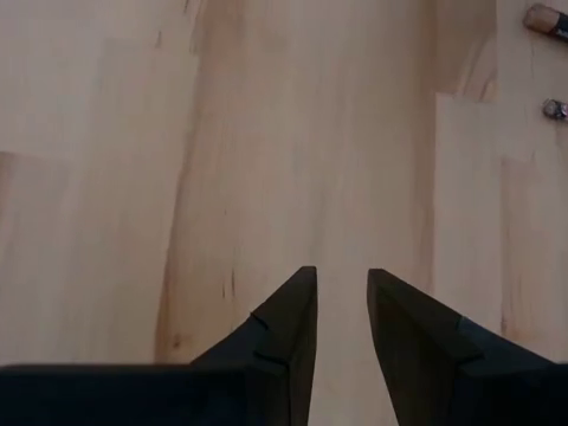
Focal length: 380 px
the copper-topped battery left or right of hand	right
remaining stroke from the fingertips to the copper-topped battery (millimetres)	195
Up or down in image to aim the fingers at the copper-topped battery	up
